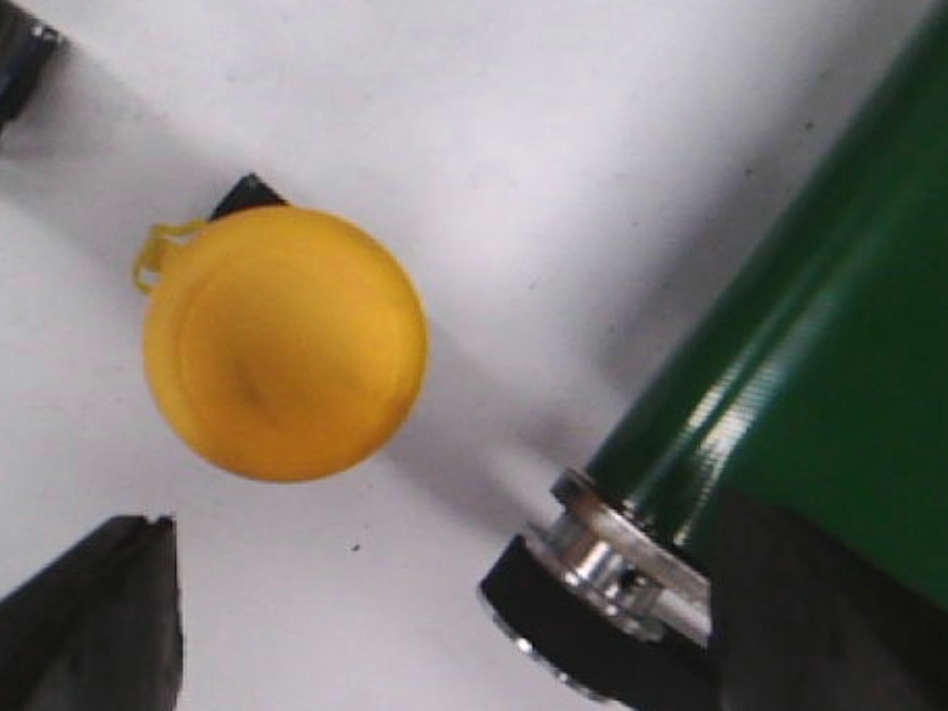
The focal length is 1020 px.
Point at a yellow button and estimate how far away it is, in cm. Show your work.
Location: (287, 335)
Opposite edges: (147, 359), (426, 328)
Apparent size = sqrt((426 - 147)^2 + (359 - 328)^2) = 281 px
Physical size: about 3.8 cm
Depth = focal length * physical size / apparent size = 1020 * 3.8 / 281 = 13.8 cm
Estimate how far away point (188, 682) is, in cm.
22.0
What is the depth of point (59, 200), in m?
0.199
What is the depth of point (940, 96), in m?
0.155
